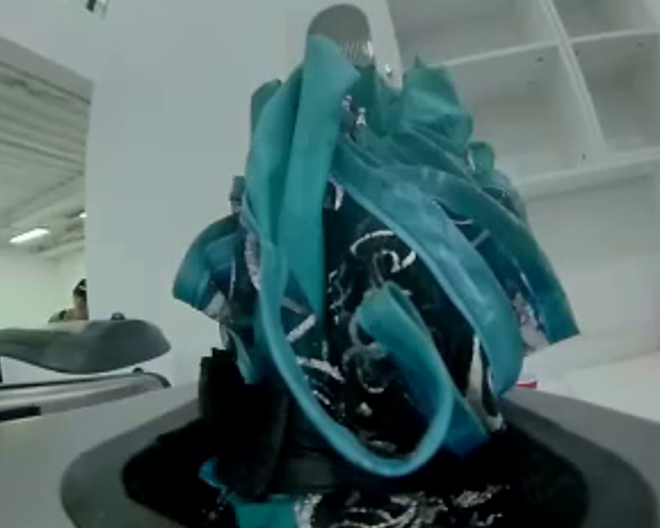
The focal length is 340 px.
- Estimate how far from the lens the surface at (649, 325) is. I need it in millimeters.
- I'd say 773 millimeters.
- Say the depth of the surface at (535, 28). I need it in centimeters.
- Its depth is about 72.9 centimeters.
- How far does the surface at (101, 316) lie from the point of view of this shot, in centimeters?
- I'd say 159.0 centimeters.
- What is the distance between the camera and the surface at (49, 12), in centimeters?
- Around 139.7 centimeters.
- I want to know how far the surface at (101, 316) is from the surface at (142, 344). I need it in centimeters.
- Around 78.2 centimeters.
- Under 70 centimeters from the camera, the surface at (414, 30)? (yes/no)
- No
